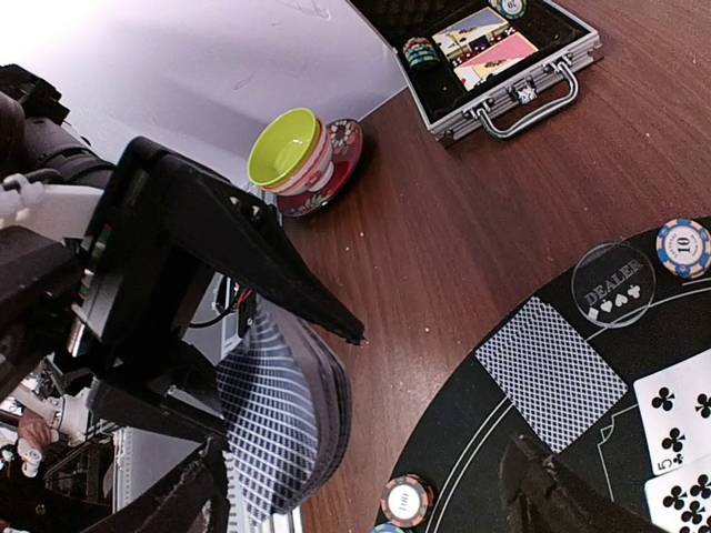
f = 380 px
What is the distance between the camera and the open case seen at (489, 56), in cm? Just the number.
35.3
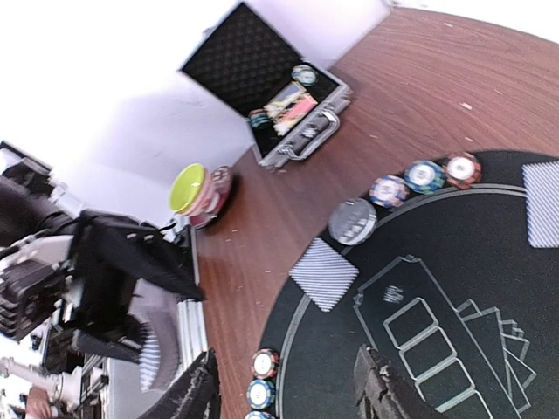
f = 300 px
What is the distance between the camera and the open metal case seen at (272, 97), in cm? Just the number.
64.1
